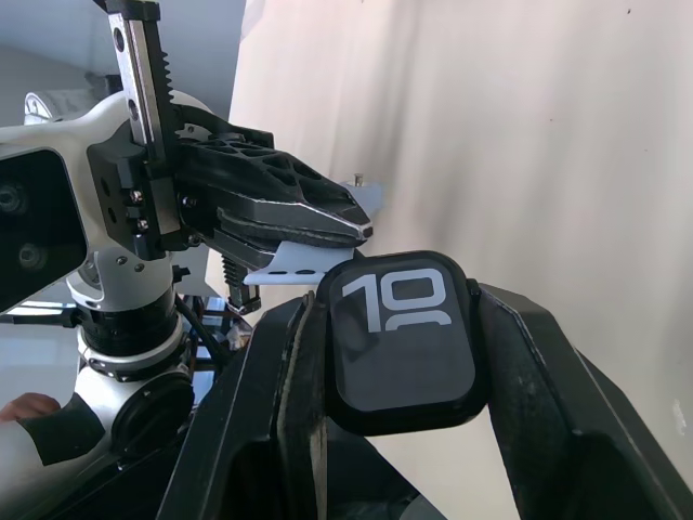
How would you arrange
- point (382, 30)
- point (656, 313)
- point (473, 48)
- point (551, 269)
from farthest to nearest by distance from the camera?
1. point (382, 30)
2. point (473, 48)
3. point (551, 269)
4. point (656, 313)

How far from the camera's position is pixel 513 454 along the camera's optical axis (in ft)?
0.243

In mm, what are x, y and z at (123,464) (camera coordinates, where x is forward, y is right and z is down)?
(289, -150, 138)

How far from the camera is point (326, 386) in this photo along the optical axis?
3.38 inches

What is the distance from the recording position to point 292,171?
117mm

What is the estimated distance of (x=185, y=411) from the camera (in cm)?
31.4

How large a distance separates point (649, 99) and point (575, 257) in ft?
0.164

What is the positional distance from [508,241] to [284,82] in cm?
34.3

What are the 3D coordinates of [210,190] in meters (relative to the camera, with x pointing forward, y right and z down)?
(0.126, -0.040, -0.020)

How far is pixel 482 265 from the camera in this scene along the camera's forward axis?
0.171 meters

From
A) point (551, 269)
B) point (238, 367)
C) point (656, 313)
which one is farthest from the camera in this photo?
point (551, 269)

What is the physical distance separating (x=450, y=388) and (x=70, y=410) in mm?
303

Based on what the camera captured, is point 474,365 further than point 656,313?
No

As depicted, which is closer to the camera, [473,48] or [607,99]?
[607,99]

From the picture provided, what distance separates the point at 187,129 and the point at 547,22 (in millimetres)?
139

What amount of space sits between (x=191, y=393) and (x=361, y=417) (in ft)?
0.878

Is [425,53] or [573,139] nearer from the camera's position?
[573,139]

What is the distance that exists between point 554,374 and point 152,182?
0.401 feet

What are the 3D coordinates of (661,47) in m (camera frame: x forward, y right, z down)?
(0.123, 0.091, -0.061)

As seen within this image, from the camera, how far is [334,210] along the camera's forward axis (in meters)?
0.108

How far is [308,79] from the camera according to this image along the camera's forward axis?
1.225 feet

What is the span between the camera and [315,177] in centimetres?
12.2

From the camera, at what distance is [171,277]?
0.931 feet
